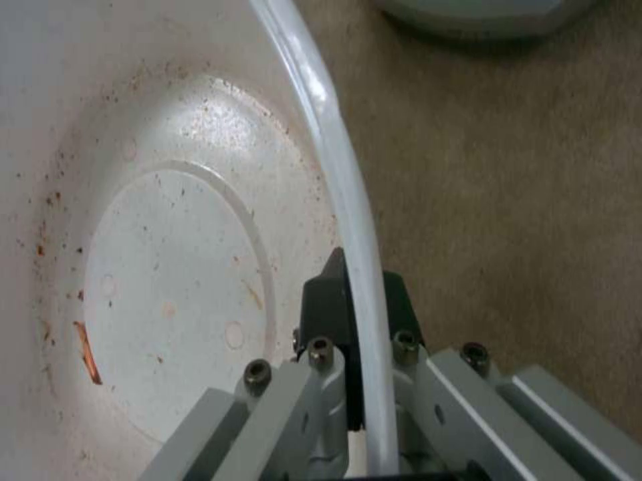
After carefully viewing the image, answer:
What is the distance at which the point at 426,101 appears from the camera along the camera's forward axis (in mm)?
616

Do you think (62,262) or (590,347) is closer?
(62,262)

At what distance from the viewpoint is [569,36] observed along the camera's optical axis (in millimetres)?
521

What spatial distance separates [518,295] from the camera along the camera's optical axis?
557 mm

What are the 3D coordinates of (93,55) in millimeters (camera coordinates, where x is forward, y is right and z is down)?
(162, -115, -70)

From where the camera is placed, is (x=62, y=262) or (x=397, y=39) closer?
(x=62, y=262)

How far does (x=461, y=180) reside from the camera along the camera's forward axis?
0.59m

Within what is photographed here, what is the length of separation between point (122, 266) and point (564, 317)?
2.053 ft

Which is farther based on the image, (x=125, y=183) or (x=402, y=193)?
(x=402, y=193)

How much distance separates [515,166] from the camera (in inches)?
21.85

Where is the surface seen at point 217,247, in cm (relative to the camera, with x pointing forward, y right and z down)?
(17.7, -5.6, 0.3)

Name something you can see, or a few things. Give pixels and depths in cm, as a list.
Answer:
- container (167, 220): 18.1 cm

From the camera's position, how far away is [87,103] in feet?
0.57

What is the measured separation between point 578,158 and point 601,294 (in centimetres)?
16.7

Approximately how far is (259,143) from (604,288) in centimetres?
59.3

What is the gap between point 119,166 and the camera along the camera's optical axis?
0.18m

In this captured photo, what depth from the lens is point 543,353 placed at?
0.54 m

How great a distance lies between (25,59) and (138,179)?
0.06 metres
